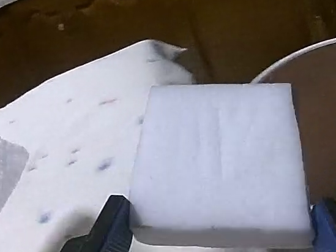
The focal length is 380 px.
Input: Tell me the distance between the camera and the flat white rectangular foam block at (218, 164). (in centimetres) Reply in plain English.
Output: 12.5 cm or so.
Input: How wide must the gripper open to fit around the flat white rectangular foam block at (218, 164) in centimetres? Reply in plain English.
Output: I'd estimate 5.8 cm.
